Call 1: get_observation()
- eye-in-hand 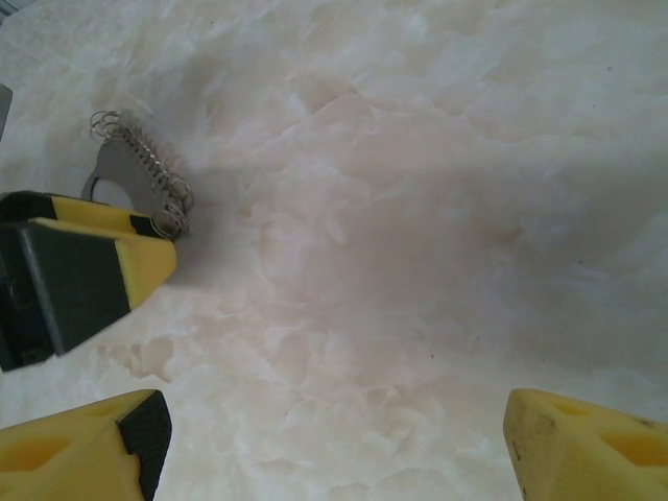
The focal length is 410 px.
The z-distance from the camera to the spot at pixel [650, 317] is 146 mm.
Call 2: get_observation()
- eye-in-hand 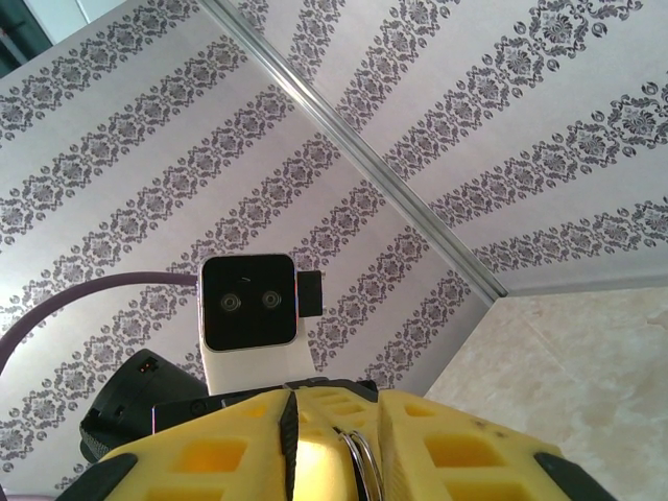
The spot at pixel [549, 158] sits 557 mm from the camera.
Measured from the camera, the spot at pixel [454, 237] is 861 mm away.
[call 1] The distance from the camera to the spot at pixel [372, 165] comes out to 222 mm.
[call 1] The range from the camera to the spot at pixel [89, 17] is 464 mm.
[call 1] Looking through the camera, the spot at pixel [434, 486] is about 162 mm away.
